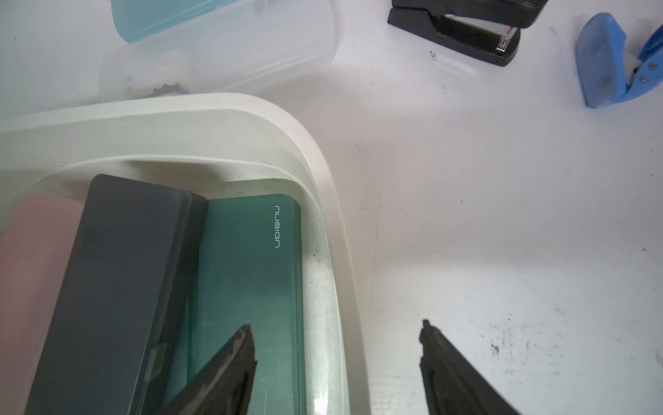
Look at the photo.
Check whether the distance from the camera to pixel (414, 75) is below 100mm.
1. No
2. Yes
1
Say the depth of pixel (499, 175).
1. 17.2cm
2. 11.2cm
1
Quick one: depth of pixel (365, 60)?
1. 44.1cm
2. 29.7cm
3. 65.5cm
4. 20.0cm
4
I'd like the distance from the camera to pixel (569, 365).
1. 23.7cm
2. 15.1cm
2
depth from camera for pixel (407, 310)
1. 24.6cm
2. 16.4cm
2
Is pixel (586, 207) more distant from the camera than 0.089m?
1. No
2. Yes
2
